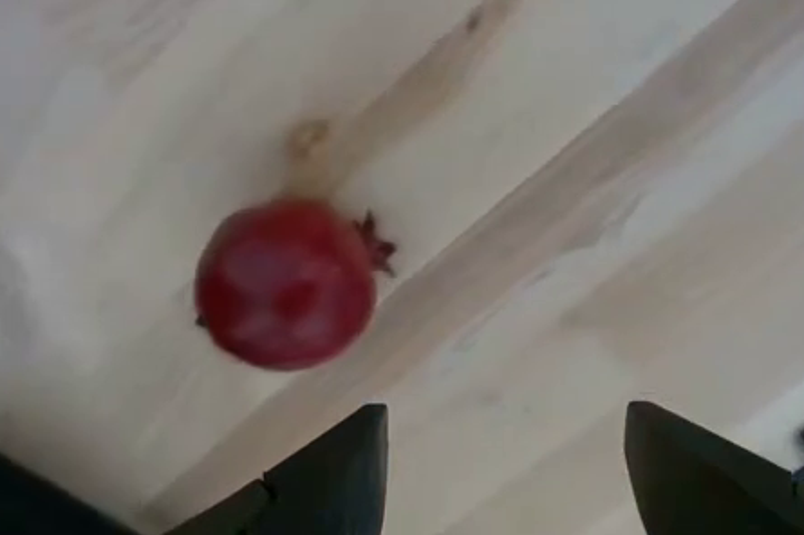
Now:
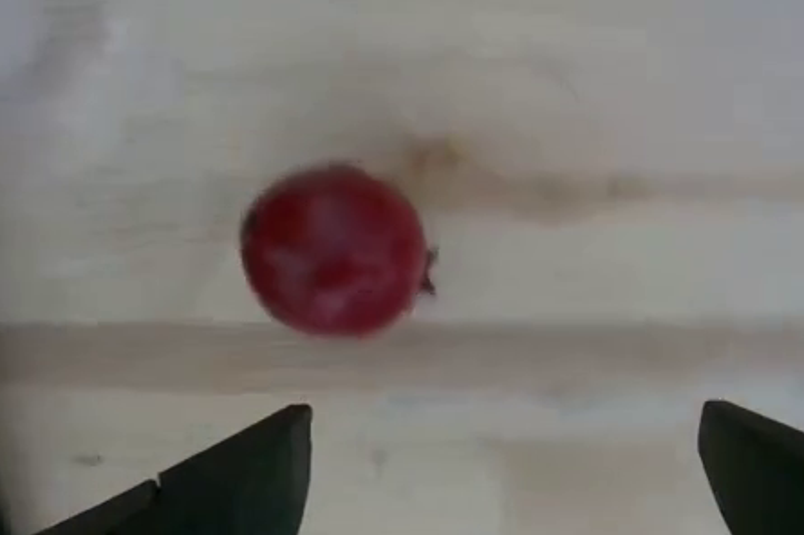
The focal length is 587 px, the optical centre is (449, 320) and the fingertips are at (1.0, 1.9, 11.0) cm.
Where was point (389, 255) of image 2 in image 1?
[319, 258]
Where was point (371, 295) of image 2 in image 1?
[334, 298]
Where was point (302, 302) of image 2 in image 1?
[290, 345]
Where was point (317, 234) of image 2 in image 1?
[251, 286]
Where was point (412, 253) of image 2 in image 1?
[339, 241]
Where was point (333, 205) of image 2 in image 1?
[243, 255]
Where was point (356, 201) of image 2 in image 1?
[258, 237]
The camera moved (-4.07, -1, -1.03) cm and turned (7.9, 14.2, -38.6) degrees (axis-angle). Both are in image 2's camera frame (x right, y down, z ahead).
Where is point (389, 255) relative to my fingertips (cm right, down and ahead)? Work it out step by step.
In image 1: (319, 258)
Lens distortion: small
With the camera's turn undone = (319, 258) rotated by (-7.9, -14.2, 38.6) degrees = (216, 211)
Shift in x = 216 − 389 = -173 px
Pixels from centre = 216 − 449 = -233 px
Depth = (focal length × move right − pixels from centre × move ahead) ÷ shift = (587 × (-4.07) − (-233) × (-1.03)) ÷ (-173) = (-2389.09 − 239.99) ÷ (-173) = -2629.08 ÷ (-173) = 15.2 cm
Right of the camera = (x − centre x) × depth ÷ focal length = (389 − 449) × 15.2 ÷ 587 = -1.6 cm
Down from the camera = (y − centre y) × depth ÷ focal length = (255 − 320) × 15.2 ÷ 587 = -1.7 cm
Offset = (right, down, depth) − fingertips = (-1.6, -1.7, 15.2) − (1.0, 1.9, 11.0) = (-2.6, -3.6, 4.2) cm
If I closed now, would that point be between the fingertips? no
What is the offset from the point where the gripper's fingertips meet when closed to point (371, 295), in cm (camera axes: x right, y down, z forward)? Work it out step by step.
In image 1: (334, 298)
Lens distortion: small
With the camera's turn undone = (334, 298) rotated by (-7.9, -14.2, 38.6) degrees = (200, 253)
Shift in x = 200 − 371 = -171 px
Pixels from centre = 200 − 449 = -249 px
Depth = (focal length × move right − pixels from centre × move ahead) ÷ shift = (587 × (-4.07) − (-249) × (-1.03)) ÷ (-171) = (-2389.09 − 256.47) ÷ (-171) = -2645.56 ÷ (-171) = 15.5 cm
Right of the camera = (x − centre x) × depth ÷ focal length = (371 − 449) × 15.5 ÷ 587 = -2.1 cm
Down from the camera = (y − centre y) × depth ÷ focal length = (295 − 320) × 15.5 ÷ 587 = -0.7 cm
Offset = (right, down, depth) − fingertips = (-2.1, -0.7, 15.5) − (1.0, 1.9, 11.0) = (-3.1, -2.6, 4.5) cm
If I closed now, would that point be between the fingertips? no
